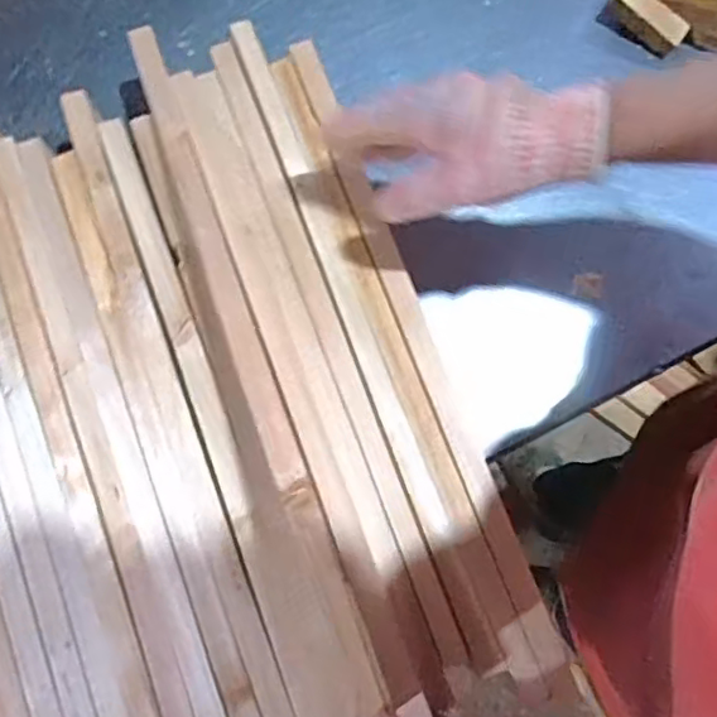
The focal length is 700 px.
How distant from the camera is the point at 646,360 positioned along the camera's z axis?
0.566m

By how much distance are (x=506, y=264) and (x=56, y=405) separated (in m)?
0.362

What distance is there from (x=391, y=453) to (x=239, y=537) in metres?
0.116

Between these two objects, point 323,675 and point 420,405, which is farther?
point 420,405

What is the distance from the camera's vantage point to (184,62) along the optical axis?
24.77 inches

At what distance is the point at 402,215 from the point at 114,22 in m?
0.380

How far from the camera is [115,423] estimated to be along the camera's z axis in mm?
485

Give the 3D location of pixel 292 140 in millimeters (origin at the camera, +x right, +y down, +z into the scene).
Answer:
(-50, -165, 534)

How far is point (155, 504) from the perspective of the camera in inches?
18.59

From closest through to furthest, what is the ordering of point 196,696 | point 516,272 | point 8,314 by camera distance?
point 196,696, point 8,314, point 516,272

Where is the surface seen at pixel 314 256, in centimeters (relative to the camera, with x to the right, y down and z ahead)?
(-3.2, -7.4, 51.1)

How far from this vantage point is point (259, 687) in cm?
44.4

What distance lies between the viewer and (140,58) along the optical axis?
1.792 feet

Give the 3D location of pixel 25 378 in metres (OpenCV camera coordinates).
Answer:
(-0.232, 0.014, 0.491)

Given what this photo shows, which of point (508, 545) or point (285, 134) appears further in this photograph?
point (285, 134)

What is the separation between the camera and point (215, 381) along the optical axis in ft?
1.616

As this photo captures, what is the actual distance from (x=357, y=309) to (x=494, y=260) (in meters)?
0.145

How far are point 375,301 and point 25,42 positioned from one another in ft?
1.369

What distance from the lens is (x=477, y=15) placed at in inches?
25.54

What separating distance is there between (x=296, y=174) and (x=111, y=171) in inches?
5.40

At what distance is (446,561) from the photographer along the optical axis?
0.462 metres

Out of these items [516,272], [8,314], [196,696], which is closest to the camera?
[196,696]

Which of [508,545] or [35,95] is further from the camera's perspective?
[35,95]
